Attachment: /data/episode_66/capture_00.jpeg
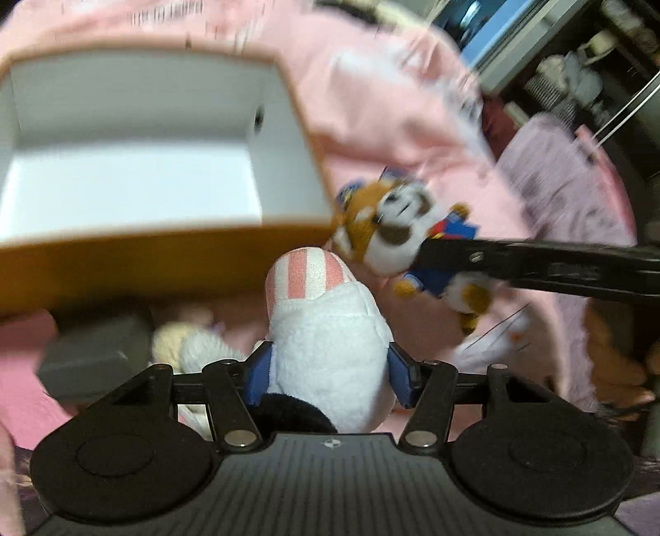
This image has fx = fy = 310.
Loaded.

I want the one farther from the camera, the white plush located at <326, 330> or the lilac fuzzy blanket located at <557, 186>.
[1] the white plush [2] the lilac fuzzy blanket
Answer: 2
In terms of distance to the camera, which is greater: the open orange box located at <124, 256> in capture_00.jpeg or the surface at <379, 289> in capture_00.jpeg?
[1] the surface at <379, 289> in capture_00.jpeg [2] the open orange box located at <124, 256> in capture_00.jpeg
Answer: 1
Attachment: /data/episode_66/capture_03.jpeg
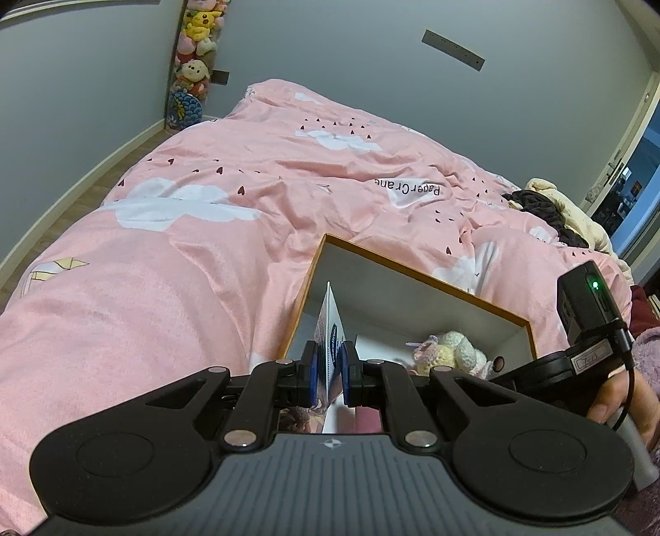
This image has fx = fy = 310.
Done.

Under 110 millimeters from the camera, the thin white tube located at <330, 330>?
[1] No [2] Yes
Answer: 1
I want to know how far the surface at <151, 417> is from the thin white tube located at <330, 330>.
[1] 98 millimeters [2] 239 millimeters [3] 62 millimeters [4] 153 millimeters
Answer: 1
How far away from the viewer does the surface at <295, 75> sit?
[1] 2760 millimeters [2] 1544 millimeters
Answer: 2
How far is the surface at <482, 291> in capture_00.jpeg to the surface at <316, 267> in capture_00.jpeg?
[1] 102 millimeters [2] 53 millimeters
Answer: 1
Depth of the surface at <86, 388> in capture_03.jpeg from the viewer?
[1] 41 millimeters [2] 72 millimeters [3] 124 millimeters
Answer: 3
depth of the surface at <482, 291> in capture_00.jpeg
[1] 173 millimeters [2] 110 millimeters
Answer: 1
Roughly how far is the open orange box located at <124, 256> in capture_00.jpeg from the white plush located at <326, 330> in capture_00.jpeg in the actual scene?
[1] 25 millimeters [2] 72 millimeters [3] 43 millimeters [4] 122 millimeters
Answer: 4
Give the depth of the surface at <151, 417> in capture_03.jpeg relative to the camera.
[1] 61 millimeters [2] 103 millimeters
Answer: 1
